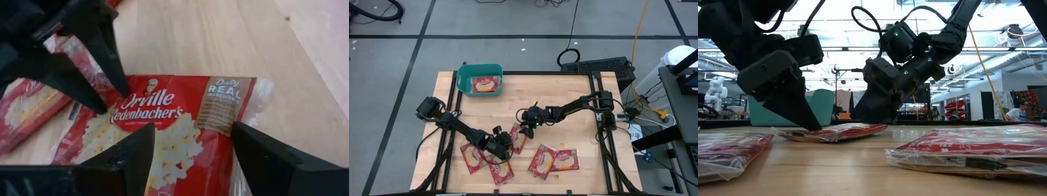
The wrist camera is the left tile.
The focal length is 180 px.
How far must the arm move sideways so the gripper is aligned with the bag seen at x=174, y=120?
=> It's 0.011 m to the left.
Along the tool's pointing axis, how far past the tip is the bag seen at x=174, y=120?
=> About 0.016 m, forward only.
